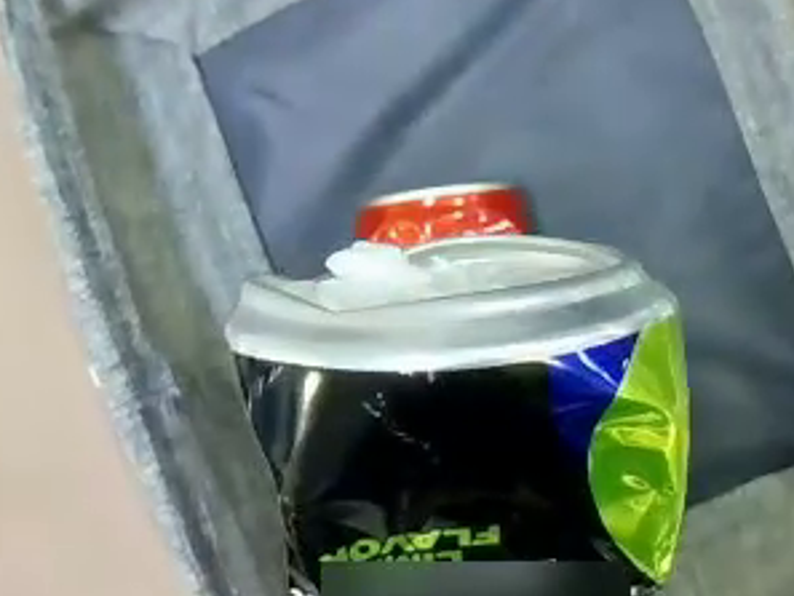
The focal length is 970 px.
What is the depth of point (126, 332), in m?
0.259
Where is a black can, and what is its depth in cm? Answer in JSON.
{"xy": [458, 426], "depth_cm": 10.5}
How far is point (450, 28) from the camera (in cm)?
30.2
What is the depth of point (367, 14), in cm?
30.6
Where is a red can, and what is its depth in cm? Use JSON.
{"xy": [447, 209], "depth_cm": 26.3}
